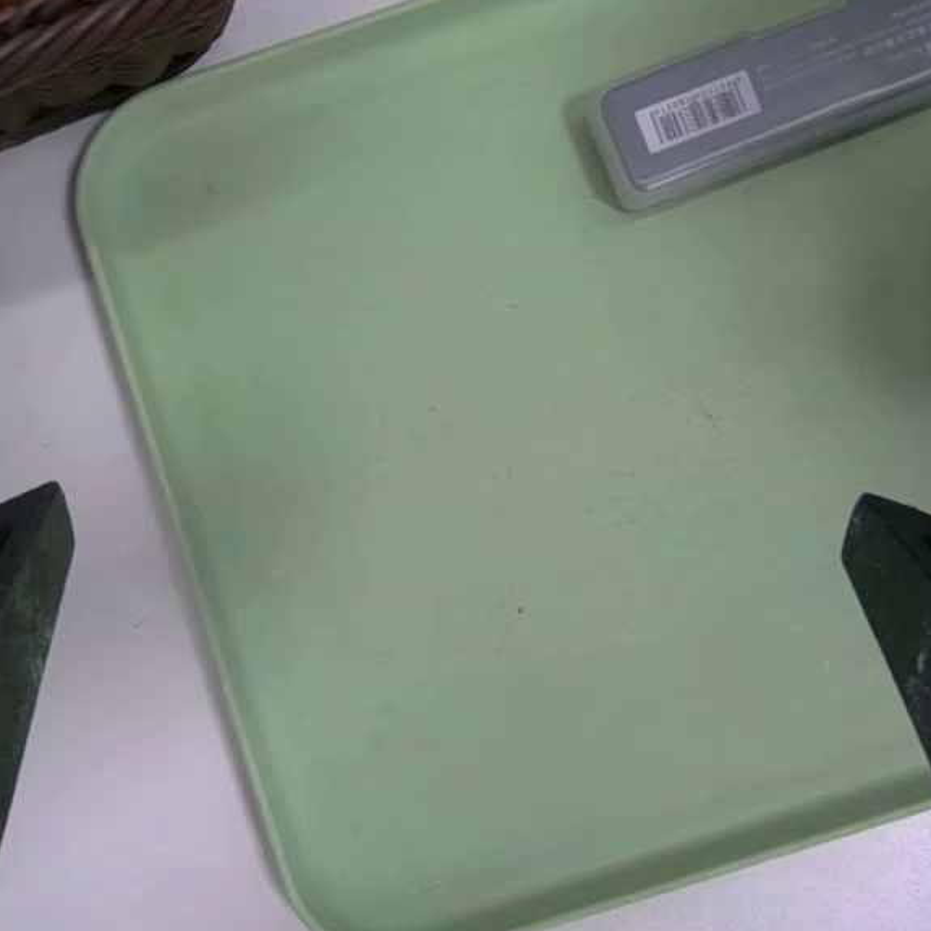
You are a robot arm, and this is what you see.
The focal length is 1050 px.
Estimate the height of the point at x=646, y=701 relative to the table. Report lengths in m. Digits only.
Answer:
0.000
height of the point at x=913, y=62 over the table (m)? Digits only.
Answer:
0.018
